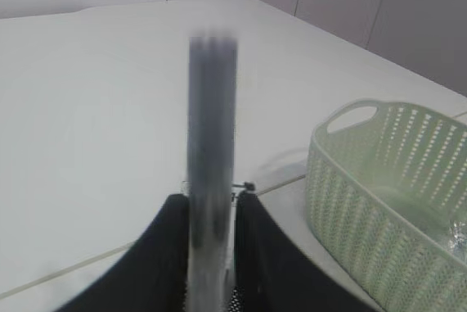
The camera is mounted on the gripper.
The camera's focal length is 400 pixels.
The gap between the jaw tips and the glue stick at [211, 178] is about 0.6 inches.
